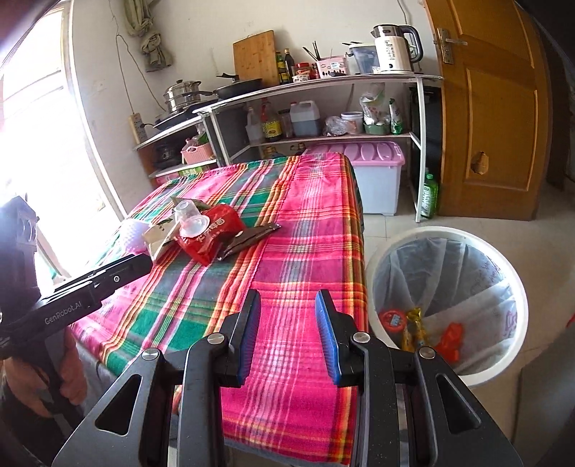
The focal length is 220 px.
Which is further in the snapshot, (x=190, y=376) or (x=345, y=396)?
(x=345, y=396)

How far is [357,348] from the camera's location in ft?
0.236

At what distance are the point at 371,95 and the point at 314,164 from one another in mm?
736

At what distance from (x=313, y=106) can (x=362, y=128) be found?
30.2 centimetres

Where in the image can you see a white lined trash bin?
(445, 301)

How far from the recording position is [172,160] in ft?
4.285

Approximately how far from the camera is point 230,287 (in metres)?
0.232

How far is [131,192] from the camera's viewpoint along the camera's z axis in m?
1.261

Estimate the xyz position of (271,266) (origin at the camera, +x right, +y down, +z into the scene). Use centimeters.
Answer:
(-1.7, 2.7, 24.7)

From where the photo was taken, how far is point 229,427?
0.114 meters

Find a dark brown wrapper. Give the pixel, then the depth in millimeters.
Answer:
(248, 241), 282 millimeters

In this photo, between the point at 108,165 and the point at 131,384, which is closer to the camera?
the point at 131,384

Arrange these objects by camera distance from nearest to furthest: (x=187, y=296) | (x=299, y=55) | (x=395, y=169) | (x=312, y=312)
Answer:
(x=312, y=312)
(x=187, y=296)
(x=395, y=169)
(x=299, y=55)

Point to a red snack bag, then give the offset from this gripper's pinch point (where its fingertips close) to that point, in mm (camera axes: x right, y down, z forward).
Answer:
(211,236), offset (-100, -44, 154)

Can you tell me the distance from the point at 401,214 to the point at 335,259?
1027 millimetres

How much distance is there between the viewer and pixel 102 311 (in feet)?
0.776

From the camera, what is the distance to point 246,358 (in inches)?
3.02

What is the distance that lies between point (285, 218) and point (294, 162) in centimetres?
24.1

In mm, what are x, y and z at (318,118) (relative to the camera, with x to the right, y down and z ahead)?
(190, -716, 1127)

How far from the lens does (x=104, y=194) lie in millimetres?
1118

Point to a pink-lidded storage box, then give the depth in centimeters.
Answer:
[374,173], 94.6 centimeters
